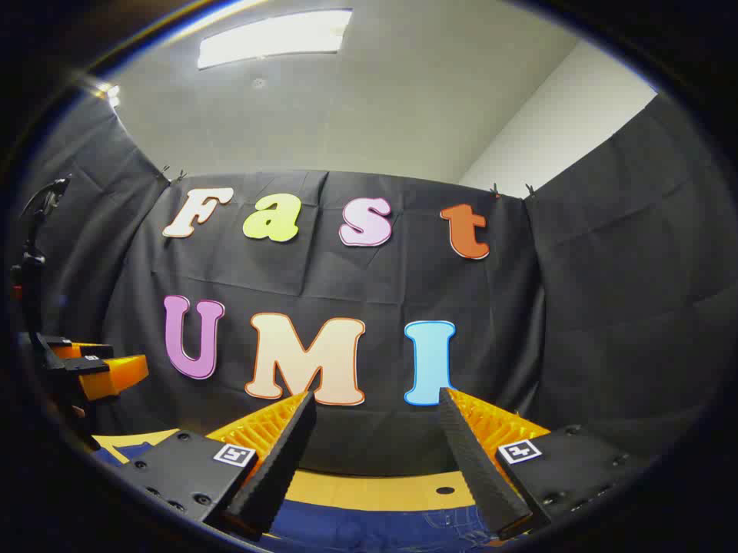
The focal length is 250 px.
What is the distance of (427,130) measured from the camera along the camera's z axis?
188.8 cm

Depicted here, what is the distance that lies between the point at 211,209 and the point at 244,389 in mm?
860

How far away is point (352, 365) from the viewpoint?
67.1 centimetres

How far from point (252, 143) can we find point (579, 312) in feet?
9.402

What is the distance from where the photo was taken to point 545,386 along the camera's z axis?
2.116ft

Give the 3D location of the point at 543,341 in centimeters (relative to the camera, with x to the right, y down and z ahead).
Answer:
(66.1, 27.8, 72.9)

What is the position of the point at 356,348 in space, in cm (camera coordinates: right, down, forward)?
(-3.9, 24.2, 69.8)

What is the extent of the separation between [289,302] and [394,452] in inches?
25.00

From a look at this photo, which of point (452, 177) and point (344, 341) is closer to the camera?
point (344, 341)

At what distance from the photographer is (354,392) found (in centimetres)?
63.1

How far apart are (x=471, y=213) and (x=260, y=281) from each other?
0.926m

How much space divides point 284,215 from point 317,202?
15.1 centimetres

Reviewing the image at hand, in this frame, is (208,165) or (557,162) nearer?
(557,162)

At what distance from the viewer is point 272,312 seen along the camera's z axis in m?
0.726

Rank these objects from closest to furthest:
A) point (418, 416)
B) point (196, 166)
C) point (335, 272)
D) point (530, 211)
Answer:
point (418, 416) → point (335, 272) → point (530, 211) → point (196, 166)

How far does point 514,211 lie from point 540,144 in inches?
34.29

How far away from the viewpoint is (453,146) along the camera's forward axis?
80.29 inches

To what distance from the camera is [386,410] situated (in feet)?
1.997

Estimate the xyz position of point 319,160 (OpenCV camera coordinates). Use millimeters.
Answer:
(-545, -1413, 2333)

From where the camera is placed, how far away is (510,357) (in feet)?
2.288

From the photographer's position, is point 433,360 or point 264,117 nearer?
point 433,360

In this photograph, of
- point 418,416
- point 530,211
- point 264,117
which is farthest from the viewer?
point 264,117

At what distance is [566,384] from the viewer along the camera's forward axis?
0.559 m
